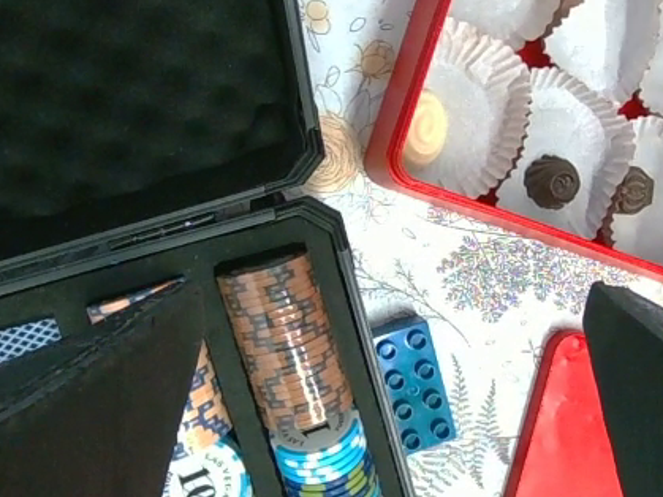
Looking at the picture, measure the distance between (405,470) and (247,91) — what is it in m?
0.180

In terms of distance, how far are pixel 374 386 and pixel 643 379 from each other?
0.199 meters

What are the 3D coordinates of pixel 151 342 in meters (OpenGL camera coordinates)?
(-0.031, -0.016, -0.124)

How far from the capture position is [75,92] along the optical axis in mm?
254

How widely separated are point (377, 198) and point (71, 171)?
14.5 centimetres

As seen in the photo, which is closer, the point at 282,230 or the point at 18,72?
the point at 18,72

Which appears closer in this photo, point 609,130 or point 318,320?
point 318,320

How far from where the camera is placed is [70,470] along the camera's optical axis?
0.315ft

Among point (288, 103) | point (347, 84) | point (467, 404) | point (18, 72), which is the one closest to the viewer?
point (18, 72)

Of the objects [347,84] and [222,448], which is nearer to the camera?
[222,448]

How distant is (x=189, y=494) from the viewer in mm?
294

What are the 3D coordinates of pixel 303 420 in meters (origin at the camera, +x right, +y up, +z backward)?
(-0.011, -0.070, -0.284)

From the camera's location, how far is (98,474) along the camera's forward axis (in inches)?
4.12

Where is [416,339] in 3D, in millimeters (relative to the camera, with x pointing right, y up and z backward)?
(43, -45, -339)

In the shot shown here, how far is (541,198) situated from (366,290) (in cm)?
10.4

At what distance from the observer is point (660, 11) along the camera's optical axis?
33.5cm

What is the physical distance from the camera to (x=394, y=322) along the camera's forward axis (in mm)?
352

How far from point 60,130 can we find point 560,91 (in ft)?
0.786

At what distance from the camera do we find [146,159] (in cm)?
28.1

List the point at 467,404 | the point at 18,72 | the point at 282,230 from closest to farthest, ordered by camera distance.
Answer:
the point at 18,72 < the point at 282,230 < the point at 467,404

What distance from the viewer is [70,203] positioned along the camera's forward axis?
0.928ft

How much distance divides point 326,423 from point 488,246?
0.427ft

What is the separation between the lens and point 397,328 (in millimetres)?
342
